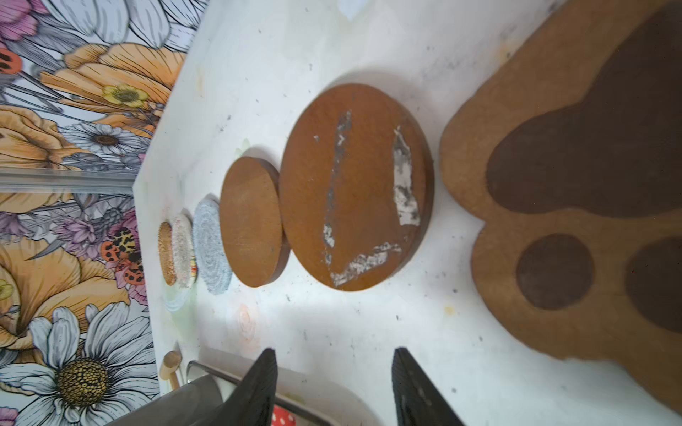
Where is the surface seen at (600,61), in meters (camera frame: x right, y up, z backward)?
(0.079, 0.046, -0.071)

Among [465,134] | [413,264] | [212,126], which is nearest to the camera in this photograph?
[465,134]

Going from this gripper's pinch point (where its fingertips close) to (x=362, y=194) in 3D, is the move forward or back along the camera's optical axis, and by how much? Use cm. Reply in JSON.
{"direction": "forward", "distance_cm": 3.2}

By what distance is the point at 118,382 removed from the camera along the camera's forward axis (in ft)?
1.939

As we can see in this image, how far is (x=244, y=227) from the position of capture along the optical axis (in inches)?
8.52

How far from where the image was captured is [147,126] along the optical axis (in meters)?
0.498

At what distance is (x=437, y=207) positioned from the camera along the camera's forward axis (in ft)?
0.367

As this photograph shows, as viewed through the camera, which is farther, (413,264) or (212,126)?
(212,126)

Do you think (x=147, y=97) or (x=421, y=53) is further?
(x=147, y=97)

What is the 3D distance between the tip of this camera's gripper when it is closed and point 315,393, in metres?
0.113

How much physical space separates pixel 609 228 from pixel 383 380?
0.121 metres

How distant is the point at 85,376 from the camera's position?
0.556 metres

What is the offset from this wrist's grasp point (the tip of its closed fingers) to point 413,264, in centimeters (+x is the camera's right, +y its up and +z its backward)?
(4.2, 3.2, -2.8)

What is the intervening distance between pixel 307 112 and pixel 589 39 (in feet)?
0.402

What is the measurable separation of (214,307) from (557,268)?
33.4 centimetres

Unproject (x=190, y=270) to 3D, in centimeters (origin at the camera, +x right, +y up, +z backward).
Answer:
(-20.1, -5.9, -33.3)

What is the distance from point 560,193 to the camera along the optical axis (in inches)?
3.11

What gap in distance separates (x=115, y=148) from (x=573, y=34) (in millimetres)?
749

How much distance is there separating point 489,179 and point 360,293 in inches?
3.54

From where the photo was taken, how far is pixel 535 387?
9.3 centimetres

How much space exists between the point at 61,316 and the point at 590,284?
2.873 feet

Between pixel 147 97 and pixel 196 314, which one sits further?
pixel 147 97

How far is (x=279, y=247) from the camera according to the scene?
182 millimetres

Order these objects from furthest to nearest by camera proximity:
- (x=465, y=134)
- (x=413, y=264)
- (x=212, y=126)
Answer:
(x=212, y=126) > (x=413, y=264) > (x=465, y=134)

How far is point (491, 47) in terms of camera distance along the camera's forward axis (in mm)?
94

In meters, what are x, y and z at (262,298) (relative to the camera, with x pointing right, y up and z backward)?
(-0.068, -0.065, -0.226)

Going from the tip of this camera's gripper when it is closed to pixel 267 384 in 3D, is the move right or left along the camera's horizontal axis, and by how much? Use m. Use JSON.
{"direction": "left", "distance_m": 0.021}
